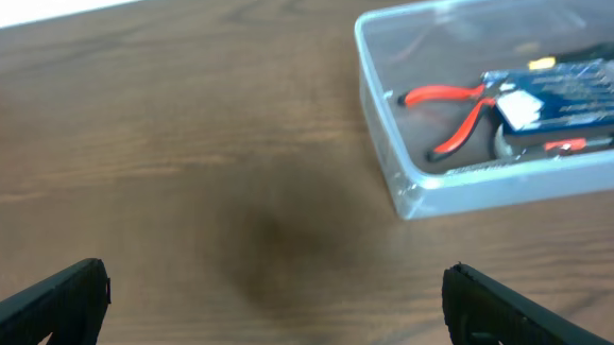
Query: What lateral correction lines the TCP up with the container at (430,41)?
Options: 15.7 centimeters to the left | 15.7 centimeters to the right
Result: 15.7 centimeters to the right
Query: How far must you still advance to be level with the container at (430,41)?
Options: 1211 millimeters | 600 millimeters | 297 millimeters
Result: 297 millimeters
